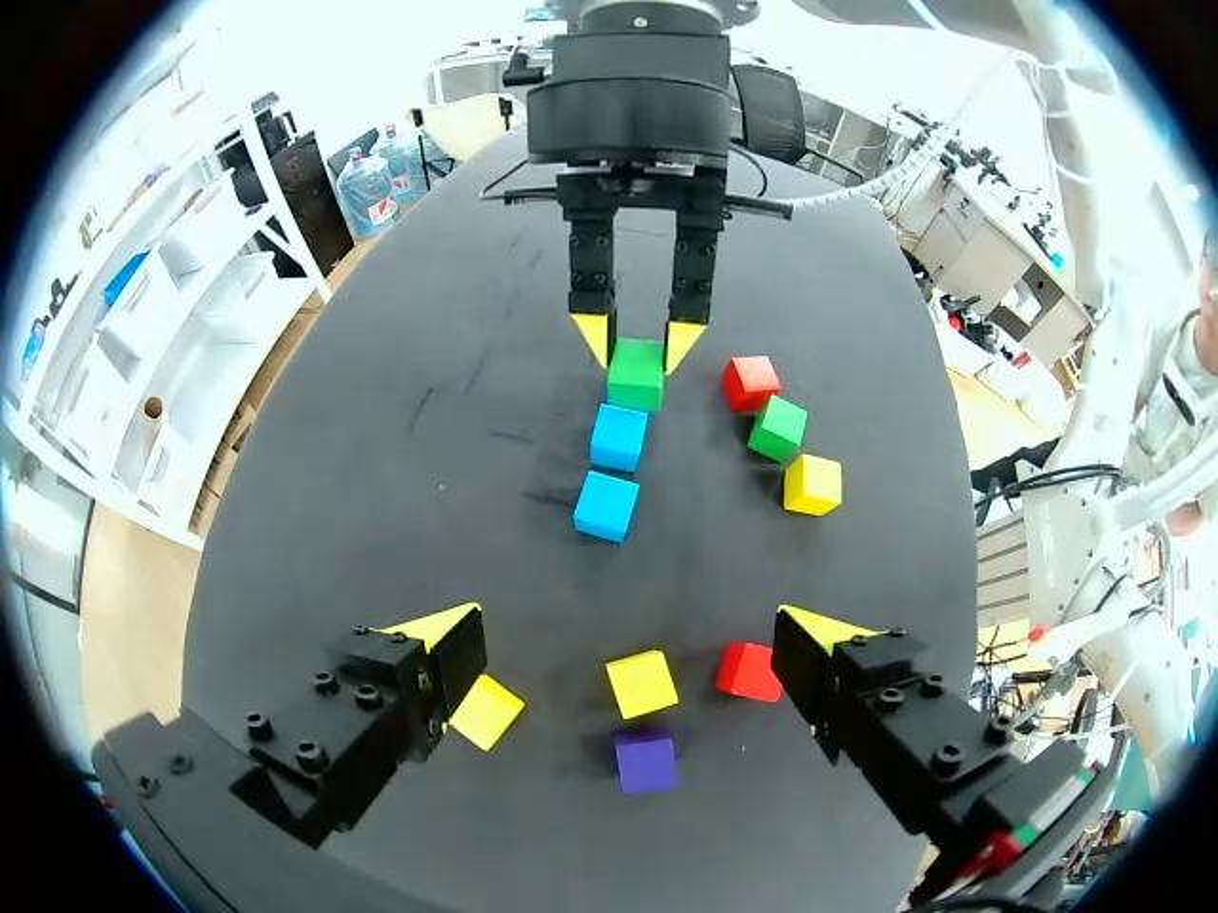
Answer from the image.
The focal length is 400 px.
**Question:** If the photo were a map with north at the top, would the yellow cube at pixel x=640, y=679 be south of the blue cube at pixel x=606, y=499?
**Answer:** yes

**Question:** Suppose a haze effect is added that grows stronger toward the top of the picture; which of the yellow cube at pixel x=640, y=679 or the blue cube at pixel x=606, y=499 looks hazier?
**Answer:** the blue cube

